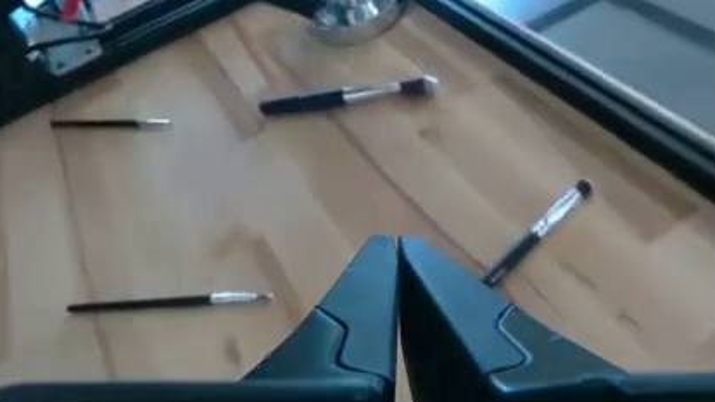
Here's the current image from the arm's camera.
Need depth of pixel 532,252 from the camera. 0.329 m.
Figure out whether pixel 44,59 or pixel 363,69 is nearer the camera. Pixel 363,69.
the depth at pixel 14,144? 0.521 m.
